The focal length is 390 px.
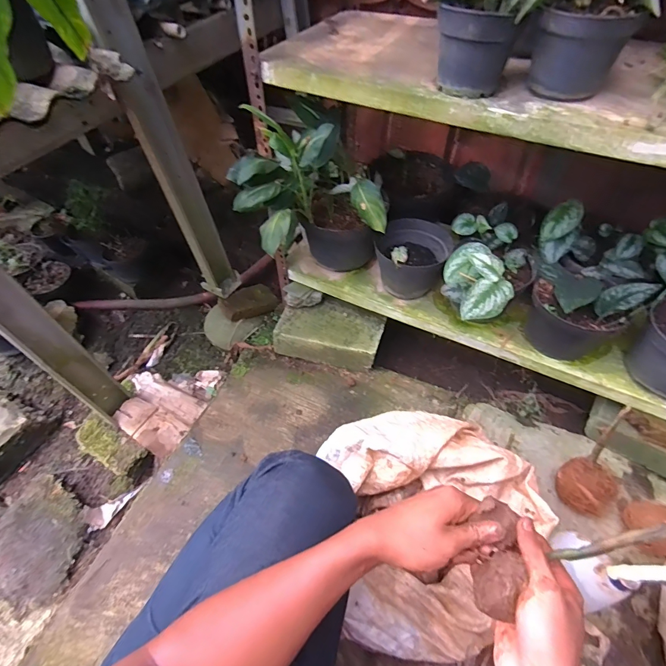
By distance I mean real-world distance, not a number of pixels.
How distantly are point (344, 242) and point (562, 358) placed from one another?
0.53 m

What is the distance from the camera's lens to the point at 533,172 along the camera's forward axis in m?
1.01

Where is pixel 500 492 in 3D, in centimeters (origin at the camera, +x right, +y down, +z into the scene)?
(31.1, 29.6, 72.6)

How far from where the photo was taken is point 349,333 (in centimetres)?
98.9

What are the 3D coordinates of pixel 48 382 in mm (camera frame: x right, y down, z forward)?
(-767, 132, 1052)

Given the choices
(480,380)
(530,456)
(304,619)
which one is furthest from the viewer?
(480,380)

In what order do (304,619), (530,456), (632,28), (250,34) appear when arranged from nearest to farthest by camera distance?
(304,619), (632,28), (250,34), (530,456)

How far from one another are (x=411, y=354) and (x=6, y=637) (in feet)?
3.40

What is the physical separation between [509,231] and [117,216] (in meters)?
1.15

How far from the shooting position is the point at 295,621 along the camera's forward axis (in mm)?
354

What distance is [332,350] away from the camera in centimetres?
96.8

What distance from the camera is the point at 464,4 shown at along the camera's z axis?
49.6 cm

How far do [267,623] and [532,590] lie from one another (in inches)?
9.15

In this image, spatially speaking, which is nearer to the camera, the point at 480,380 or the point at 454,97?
the point at 454,97

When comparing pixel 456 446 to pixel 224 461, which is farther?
pixel 224 461

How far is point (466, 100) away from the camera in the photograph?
555 millimetres

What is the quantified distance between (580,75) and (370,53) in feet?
1.16

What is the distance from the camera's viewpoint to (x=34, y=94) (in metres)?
0.55

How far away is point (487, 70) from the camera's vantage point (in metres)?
0.53

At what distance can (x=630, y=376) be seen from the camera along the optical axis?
2.554 ft

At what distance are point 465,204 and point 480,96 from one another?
0.49 metres

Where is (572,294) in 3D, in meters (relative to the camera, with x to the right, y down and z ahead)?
(0.456, -0.073, 0.741)
